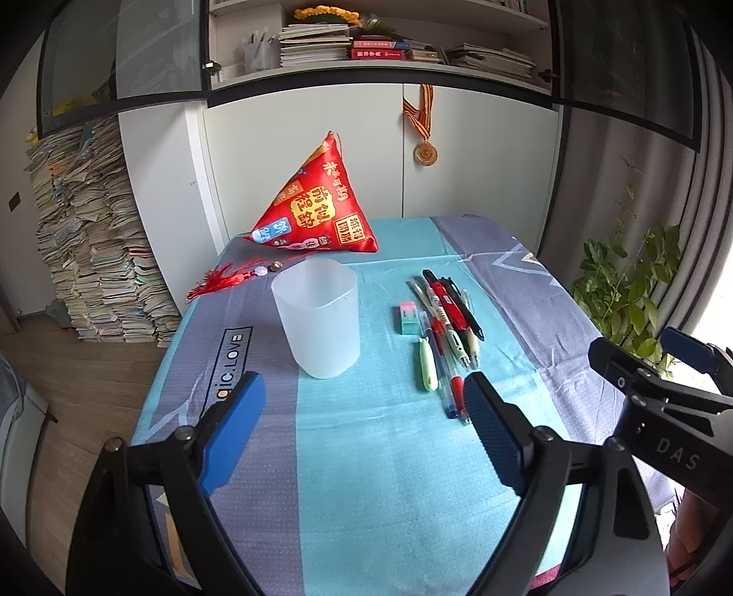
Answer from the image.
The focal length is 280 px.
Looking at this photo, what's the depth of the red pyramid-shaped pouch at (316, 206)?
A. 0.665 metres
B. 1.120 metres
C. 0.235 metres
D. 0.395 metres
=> D.
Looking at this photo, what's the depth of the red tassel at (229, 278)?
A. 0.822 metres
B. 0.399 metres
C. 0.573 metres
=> B.
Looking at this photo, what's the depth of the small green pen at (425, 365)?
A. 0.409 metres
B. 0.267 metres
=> B.
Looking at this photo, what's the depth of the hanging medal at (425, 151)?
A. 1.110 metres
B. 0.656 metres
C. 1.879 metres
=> B.
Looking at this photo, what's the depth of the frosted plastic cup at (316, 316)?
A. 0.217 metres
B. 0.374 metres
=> A.
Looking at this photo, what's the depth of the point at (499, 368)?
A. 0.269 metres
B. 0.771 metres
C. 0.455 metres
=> A.
